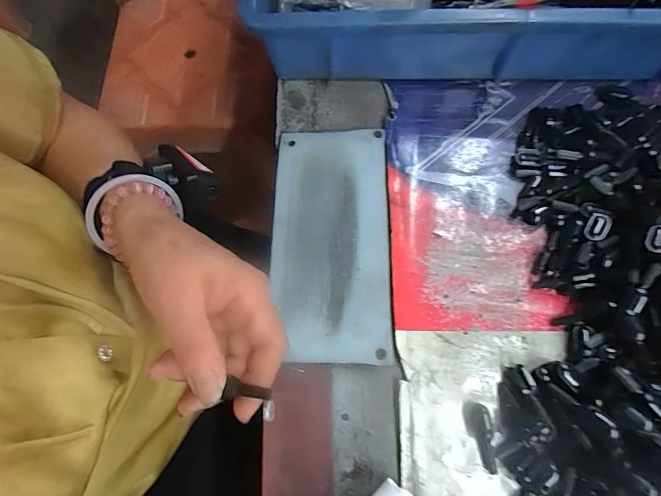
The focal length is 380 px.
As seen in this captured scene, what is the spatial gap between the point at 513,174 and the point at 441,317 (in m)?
0.142

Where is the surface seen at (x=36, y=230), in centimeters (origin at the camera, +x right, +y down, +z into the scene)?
(-18.3, -1.1, 24.0)

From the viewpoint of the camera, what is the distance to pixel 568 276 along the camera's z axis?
0.953ft

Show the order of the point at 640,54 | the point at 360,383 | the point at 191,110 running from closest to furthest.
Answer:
the point at 360,383, the point at 640,54, the point at 191,110

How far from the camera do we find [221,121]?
0.595 m

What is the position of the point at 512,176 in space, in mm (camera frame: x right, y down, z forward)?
(158, -62, 333)

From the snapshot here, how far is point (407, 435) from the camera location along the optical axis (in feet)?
0.890

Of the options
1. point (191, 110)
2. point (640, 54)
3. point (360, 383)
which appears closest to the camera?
point (360, 383)

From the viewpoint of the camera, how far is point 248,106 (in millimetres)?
618

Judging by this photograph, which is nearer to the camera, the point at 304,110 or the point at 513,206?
the point at 513,206

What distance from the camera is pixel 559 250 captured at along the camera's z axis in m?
0.303

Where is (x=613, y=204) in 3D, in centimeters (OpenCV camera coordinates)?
(21.8, -3.4, 29.5)

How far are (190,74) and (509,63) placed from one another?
48.9 centimetres

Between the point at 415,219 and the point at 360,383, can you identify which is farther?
the point at 415,219

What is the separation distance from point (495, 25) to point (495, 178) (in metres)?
0.118

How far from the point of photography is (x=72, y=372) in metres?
0.256

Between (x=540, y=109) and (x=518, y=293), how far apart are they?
0.175 meters

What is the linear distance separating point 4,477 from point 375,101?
378 mm

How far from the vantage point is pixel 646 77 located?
0.349 m

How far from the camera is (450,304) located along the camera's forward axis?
0.301 metres

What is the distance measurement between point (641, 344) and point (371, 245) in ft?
0.640

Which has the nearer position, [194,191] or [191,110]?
[194,191]

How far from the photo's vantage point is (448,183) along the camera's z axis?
33.4 cm
